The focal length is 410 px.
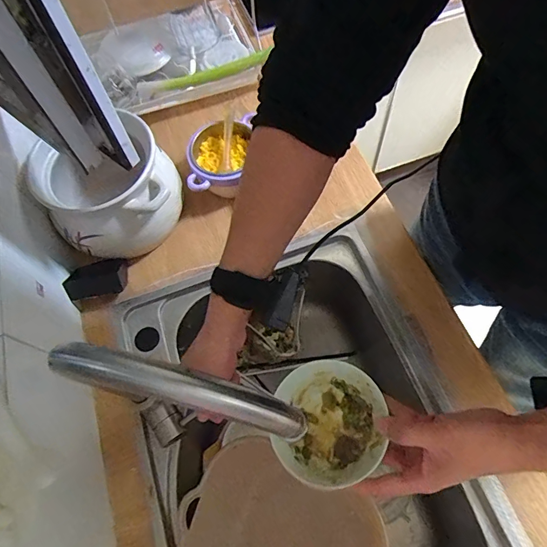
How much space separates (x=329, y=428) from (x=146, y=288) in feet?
1.217

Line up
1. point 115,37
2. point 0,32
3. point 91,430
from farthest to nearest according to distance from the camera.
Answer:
point 115,37, point 91,430, point 0,32

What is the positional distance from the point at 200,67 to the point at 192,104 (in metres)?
0.072

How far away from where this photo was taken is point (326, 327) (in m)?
0.799

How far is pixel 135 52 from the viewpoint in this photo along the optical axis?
77.4cm

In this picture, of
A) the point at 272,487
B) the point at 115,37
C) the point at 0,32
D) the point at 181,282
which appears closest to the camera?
the point at 0,32

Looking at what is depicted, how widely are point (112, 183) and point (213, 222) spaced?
222 mm

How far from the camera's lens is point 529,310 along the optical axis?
0.504 meters

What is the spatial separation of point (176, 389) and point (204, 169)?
1.676 ft

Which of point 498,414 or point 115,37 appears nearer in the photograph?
point 498,414

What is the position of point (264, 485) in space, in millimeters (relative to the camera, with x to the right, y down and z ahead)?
(-13, 293, 571)

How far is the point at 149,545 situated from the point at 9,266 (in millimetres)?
404

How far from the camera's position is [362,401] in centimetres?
45.7

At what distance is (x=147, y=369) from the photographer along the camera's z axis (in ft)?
0.831

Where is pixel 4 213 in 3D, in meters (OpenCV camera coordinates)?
(-0.351, -0.079, 0.524)

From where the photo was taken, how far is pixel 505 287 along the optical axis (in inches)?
18.93

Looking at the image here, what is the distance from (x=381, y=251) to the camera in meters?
0.682

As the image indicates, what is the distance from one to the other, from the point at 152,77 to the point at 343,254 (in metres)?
0.514

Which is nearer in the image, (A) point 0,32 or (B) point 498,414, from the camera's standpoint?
(A) point 0,32

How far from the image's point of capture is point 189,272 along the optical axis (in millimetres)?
682

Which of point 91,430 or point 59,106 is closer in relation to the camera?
point 59,106

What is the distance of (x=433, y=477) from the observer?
38.4 centimetres

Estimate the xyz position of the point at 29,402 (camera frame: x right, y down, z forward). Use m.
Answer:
(-0.346, 0.184, 0.578)
